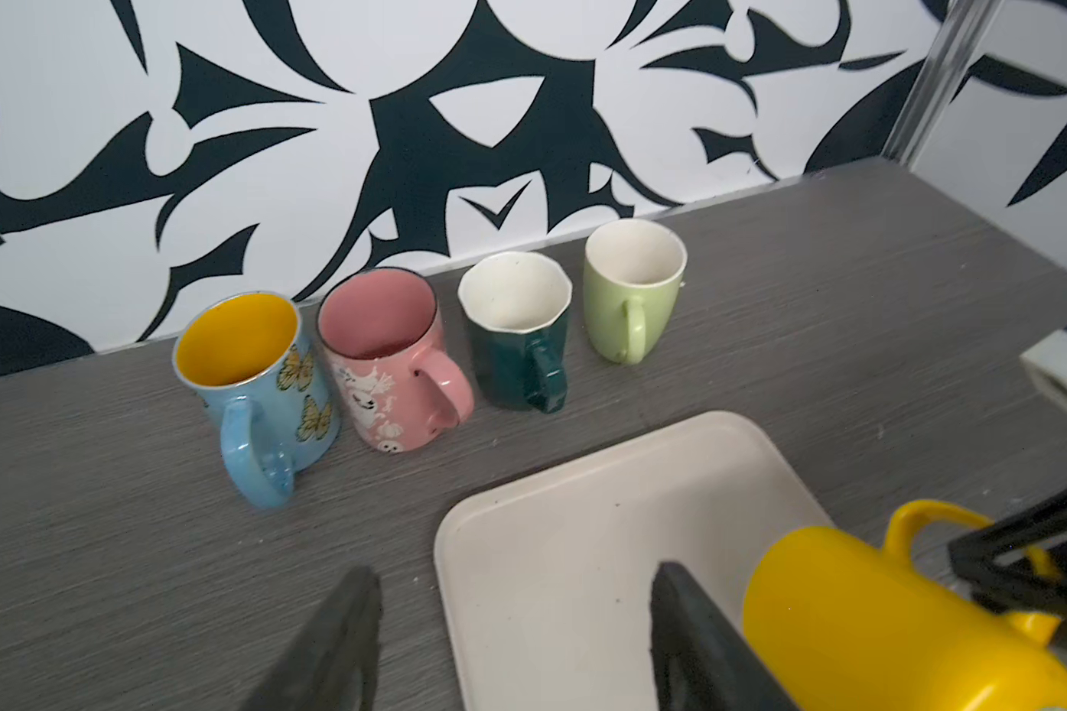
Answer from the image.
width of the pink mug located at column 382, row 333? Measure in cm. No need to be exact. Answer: 8 centimeters.
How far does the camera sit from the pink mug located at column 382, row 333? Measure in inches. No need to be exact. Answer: 16 inches.
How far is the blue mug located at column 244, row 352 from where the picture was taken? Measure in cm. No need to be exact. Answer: 39 centimeters.
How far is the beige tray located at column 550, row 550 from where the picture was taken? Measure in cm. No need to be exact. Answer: 36 centimeters.
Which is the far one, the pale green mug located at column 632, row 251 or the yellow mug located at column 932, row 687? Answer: The pale green mug.
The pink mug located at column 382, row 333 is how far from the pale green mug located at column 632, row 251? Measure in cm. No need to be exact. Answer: 23 centimeters.
